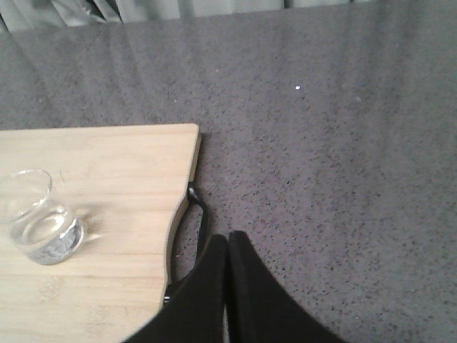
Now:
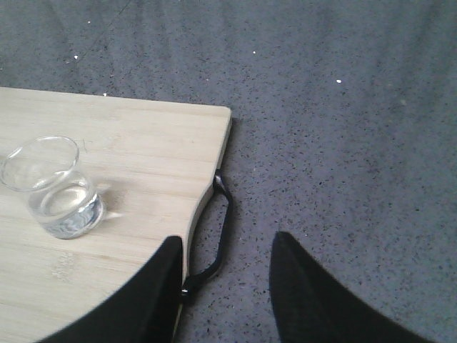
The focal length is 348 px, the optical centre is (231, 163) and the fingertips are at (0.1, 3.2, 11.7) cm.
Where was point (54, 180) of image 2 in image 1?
[30, 210]
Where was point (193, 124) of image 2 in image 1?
[164, 143]
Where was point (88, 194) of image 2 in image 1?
[67, 219]
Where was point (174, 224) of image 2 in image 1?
[152, 237]
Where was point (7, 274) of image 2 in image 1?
out of view
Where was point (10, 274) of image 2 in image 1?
[0, 304]
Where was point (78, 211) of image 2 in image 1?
[59, 237]
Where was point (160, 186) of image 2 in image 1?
[136, 204]
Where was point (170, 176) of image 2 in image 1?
[145, 194]
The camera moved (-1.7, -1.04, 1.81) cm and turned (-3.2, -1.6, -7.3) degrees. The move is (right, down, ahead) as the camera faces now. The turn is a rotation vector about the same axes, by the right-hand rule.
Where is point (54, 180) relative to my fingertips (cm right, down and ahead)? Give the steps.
Match in image 1: (30, 210)
Lens distortion: small
Corrected for the turn = (30, 210) rotated by (3.2, 1.6, 7.3) degrees = (40, 165)
Shift in y = 165 - 180 = -15 px
Pixels from centre = 165 - 163 = 2 px
Depth = (focal length * move down - pixels from centre * move ahead) / shift = (348 * (-1.04) - 2 * 1.81) / (-15) = (-361.92 - 3.62) / (-15) = -365.54 / (-15) = 24.4 cm
Right of the camera = (x - centre x) * depth / focal length = (54 - 231) * 24.4 / 348 = -12.4 cm
Down from the camera = (y - centre y) * depth / focal length = (180 - 163) * 24.4 / 348 = 1.2 cm
From the fingertips = (right, down, depth) - fingertips = (-12.4, 1.2, 24.4) - (0.1, 3.2, 11.7) = (-12.5, -2.0, 12.7) cm
Between the fingers? no
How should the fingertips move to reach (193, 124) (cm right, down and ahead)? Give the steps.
Match in image 1: (164, 143)
Lens distortion: small
Corrected for the turn = (164, 143) rotated by (3.2, 1.6, 7.3) degrees = (178, 116)
Shift in x = 178 - 193 = -15 px
Pixels from centre = 178 - 231 = -53 px
Depth = (focal length * move right - pixels from centre * move ahead) / shift = (348 * (-1.7) - (-53) * 1.81) / (-15) = (-591.6 - (-95.93)) / (-15) = -495.67 / (-15) = 33.0 cm
Right of the camera = (x - centre x) * depth / focal length = (193 - 231) * 33.0 / 348 = -3.6 cm
Down from the camera = (y - centre y) * depth / focal length = (124 - 163) * 33.0 / 348 = -3.7 cm
From the fingertips = (right, down, depth) - fingertips = (-3.6, -3.7, 33.0) - (0.1, 3.2, 11.7) = (-3.7, -6.9, 21.3) cm
Between the fingers? no
